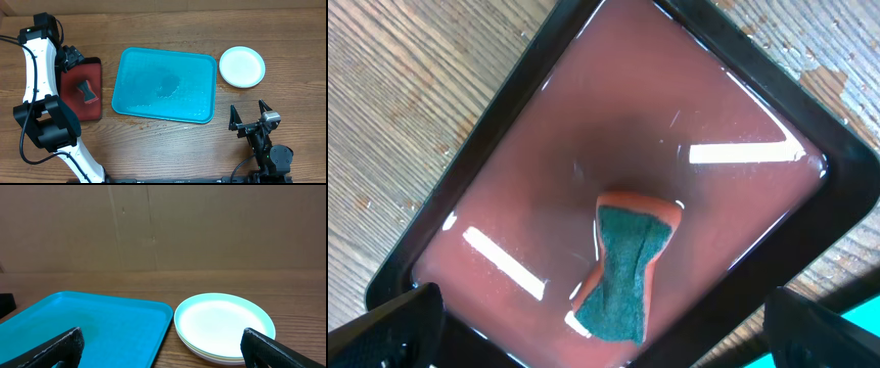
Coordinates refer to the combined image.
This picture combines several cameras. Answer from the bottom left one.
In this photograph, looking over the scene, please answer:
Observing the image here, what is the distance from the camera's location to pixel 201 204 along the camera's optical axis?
0.525 metres

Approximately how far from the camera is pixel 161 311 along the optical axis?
40.8 cm

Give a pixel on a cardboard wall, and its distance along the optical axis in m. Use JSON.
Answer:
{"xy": [163, 226], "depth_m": 0.579}

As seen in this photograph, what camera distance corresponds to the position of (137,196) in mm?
556

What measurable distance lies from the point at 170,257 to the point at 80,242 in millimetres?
378

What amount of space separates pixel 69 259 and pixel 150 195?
0.455 meters

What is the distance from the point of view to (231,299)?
389 mm

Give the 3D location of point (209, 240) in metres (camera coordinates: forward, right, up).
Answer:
(0.563, 0.164, 0.122)

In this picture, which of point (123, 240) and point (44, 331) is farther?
point (123, 240)

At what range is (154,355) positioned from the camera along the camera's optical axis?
0.286 meters

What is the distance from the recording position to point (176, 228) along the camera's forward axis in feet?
1.874

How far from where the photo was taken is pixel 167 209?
55.4 centimetres

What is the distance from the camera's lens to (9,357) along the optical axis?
0.328 meters

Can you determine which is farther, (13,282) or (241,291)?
(13,282)

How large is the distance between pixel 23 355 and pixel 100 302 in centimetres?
43.3

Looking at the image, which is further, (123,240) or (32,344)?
(123,240)

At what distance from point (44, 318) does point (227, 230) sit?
1.959 feet

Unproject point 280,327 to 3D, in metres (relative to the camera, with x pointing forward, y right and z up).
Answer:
(0.324, 0.236, -0.103)
